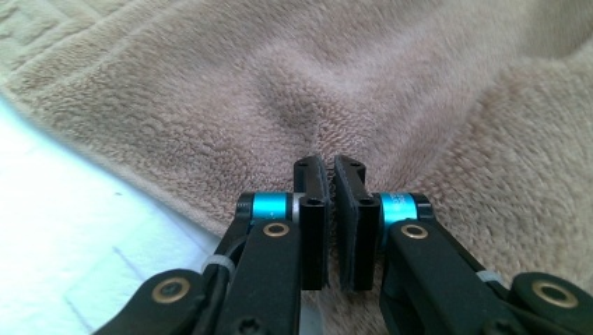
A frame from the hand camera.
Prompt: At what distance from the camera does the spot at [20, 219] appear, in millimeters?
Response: Maybe 108 mm.

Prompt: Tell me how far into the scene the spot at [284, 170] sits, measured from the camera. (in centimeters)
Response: It's 10.6 cm away.

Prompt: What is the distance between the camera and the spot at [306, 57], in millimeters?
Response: The depth is 142 mm.

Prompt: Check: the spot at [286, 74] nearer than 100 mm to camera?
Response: Nope.

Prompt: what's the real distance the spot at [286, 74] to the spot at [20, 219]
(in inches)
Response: 4.5 in

